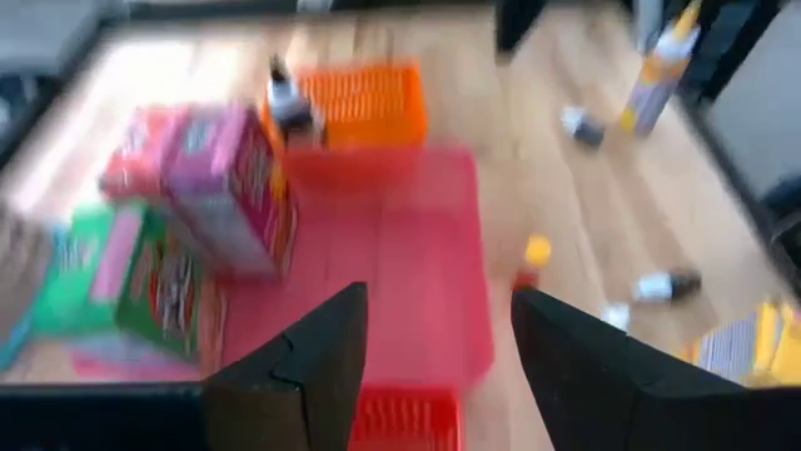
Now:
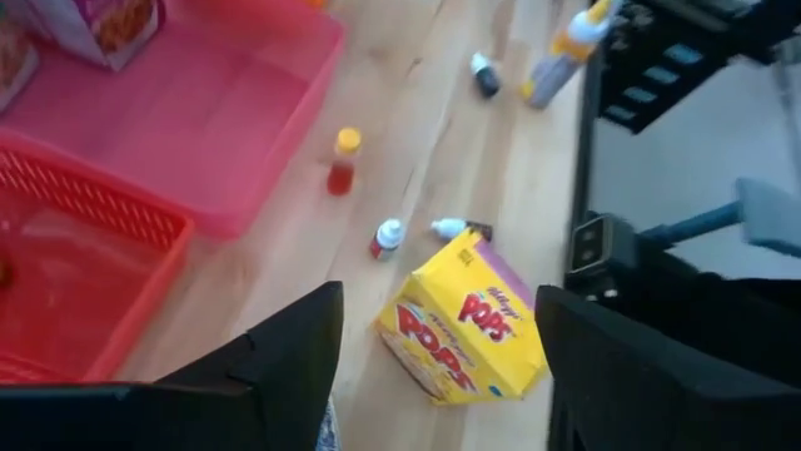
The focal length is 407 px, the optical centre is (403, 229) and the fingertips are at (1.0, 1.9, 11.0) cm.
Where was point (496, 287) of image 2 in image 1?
out of view
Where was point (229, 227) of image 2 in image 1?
[474, 383]
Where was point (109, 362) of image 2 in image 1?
out of view
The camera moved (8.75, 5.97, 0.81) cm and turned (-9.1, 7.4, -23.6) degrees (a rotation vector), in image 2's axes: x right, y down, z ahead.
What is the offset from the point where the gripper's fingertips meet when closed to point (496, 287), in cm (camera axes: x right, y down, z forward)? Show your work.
In image 1: out of view, so can't triangulate
Depth ≈ 18.3 cm
Right of the camera = (x - centre x) · depth / focal length = (496 - 403) · 18.3 / 407 = 4.2 cm
Down from the camera = (y - centre y) · depth / focal length = (287 - 229) · 18.3 / 407 = 2.6 cm
From the fingertips = (right, down, depth) - fingertips = (4.2, 2.6, 18.3) - (1.0, 1.9, 11.0) = (3.2, 0.7, 7.3) cm
Between the fingers? no
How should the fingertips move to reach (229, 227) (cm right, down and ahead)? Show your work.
In image 1: (474, 383)
Lens distortion: small
Corrected for the turn = (474, 383) rotated by (9.1, -7.4, 23.6) degrees = (369, 318)
Shift in x = 369 - 229 = 140 px
Pixels from centre = 369 - 403 = -34 px
Depth = (focal length · move right - pixels from centre · move ahead) / shift = (407 · 8.75 - (-34) · 0.81) / 140 = (3561.25 - (-27.54)) / 140 = 3588.79 / 140 = 25.6 cm
Right of the camera = (x - centre x) · depth / focal length = (229 - 403) · 25.6 / 407 = -10.9 cm
Down from the camera = (y - centre y) · depth / focal length = (227 - 229) · 25.6 / 407 = -0.1 cm
From the fingertips = (right, down, depth) - fingertips = (-10.9, -0.1, 25.6) - (1.0, 1.9, 11.0) = (-11.9, -2.0, 14.6) cm
Between the fingers? no
